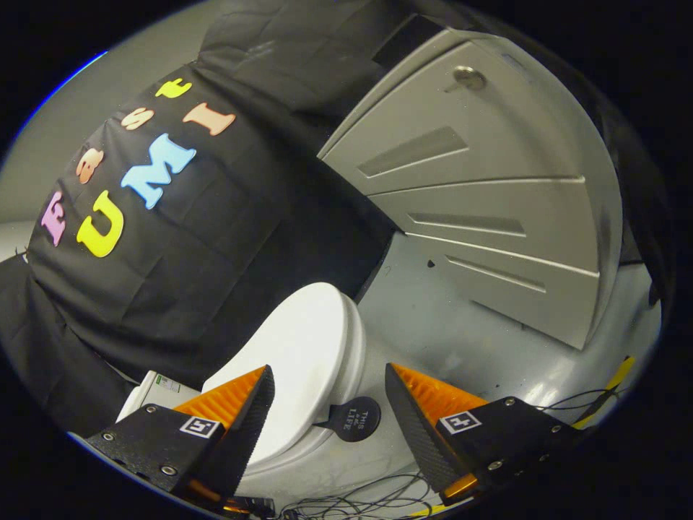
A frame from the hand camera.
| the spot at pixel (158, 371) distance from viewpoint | 74.8 cm |
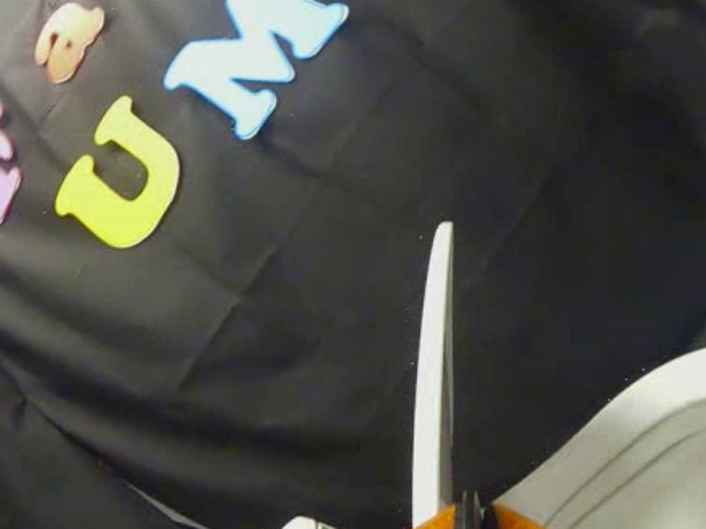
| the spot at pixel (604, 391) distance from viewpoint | 103.2 cm |
